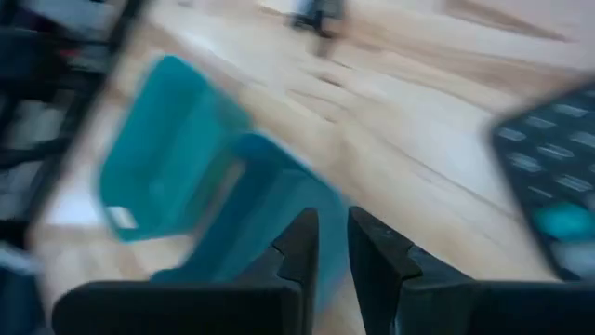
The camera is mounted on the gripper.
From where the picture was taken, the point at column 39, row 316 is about 56.9 cm away.
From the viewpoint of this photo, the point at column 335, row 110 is 30.9 cm away.
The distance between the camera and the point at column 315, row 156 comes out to 31.1 cm.
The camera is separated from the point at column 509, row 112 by 22.5 cm.
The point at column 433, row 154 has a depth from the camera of 24.8 cm.
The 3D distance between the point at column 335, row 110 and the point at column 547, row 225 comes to 19.5 cm.
